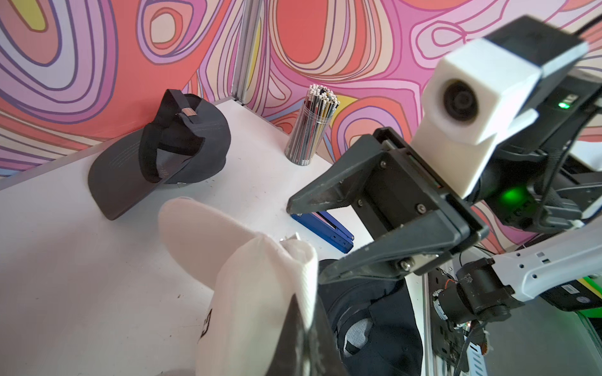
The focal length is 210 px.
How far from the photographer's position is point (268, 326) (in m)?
0.10

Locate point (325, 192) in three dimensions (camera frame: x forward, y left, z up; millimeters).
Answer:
(168, -19, -3)

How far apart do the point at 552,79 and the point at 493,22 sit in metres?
0.53

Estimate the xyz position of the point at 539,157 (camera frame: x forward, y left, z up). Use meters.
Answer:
(0.178, -0.202, 0.025)

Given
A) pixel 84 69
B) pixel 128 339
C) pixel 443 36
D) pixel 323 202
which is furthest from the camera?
pixel 443 36

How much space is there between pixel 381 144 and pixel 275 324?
0.437 feet

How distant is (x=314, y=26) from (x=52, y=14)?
506 millimetres

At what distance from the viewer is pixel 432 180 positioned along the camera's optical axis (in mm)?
145

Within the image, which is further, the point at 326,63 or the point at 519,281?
the point at 326,63

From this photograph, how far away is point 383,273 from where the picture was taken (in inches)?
5.87

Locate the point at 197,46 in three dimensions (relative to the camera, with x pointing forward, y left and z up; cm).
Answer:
(53.1, 25.7, 33.2)

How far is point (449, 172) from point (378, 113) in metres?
0.53

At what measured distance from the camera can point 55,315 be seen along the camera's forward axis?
0.26 meters

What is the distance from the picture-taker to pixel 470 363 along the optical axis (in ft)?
1.33

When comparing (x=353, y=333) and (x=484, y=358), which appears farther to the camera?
(x=484, y=358)

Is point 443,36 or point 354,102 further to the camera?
point 354,102

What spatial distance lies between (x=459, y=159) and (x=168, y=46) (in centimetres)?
58.3

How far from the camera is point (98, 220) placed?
33.7cm

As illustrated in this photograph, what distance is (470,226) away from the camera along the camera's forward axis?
0.13 metres

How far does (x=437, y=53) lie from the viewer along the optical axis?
0.49m

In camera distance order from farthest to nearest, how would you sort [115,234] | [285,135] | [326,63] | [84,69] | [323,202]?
[285,135] > [326,63] > [84,69] > [115,234] > [323,202]

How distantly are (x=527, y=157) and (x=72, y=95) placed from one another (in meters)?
0.62

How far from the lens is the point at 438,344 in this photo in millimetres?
403
